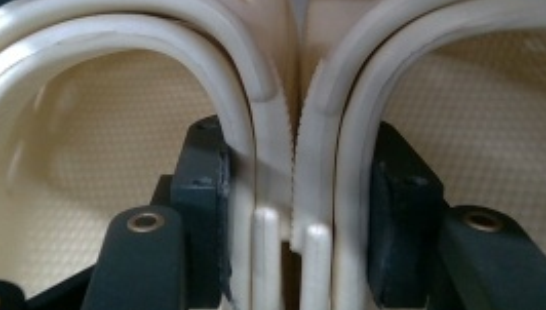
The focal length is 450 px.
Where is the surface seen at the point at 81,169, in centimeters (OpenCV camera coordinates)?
(-6.7, 0.5, 15.4)

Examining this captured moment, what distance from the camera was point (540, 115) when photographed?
13.9 centimetres

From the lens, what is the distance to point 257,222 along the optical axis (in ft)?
0.287

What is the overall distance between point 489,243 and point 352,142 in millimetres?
28

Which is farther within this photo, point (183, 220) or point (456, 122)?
point (456, 122)

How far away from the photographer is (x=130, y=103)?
0.526 ft

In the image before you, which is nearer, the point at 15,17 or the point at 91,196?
the point at 15,17

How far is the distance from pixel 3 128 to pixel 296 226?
79 mm

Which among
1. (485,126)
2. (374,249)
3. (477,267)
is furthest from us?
(485,126)

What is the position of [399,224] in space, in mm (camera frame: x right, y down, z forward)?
(21, 12, 76)

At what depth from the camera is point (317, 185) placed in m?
0.085

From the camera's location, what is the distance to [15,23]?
0.084 meters

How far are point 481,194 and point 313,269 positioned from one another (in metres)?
0.068

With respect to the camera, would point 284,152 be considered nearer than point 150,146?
Yes

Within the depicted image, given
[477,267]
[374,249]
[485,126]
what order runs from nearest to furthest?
[477,267], [374,249], [485,126]

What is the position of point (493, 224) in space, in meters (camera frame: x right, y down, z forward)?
(0.035, 0.011, 0.073)

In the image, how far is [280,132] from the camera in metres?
0.087

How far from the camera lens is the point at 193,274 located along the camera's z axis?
0.078 metres

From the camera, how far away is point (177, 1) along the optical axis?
84 mm

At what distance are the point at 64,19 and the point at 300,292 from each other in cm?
7.4

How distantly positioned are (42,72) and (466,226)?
0.287 feet

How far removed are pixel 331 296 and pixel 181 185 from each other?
3.7cm

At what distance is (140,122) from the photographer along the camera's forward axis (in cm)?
16.1
